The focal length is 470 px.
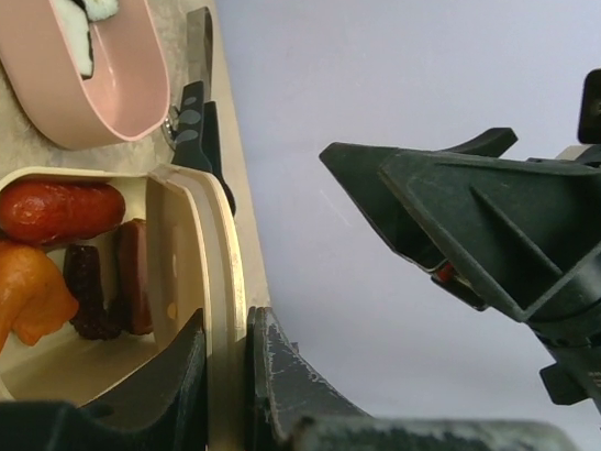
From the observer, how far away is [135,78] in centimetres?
30.6

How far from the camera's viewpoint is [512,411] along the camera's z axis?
654mm

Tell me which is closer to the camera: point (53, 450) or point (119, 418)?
point (53, 450)

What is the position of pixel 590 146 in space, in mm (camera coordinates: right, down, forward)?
(151, -41, 259)

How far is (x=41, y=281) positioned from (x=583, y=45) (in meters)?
0.598

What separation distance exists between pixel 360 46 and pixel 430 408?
0.499m

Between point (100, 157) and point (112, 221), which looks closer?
point (112, 221)

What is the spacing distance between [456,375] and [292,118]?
41.4cm

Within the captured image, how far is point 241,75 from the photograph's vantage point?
62.5 cm

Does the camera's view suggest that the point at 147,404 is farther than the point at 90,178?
No

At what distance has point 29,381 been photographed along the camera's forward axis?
0.202m

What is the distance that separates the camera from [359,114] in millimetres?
610

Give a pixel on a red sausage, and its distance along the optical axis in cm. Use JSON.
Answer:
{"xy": [59, 210], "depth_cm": 19.7}

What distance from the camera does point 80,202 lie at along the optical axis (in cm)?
21.3

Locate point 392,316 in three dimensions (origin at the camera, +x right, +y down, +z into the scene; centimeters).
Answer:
(12.5, 12.5, 65.8)

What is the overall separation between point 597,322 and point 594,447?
51.4 cm

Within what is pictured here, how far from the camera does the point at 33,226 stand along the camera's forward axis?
0.185 m

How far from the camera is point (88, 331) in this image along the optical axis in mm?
243
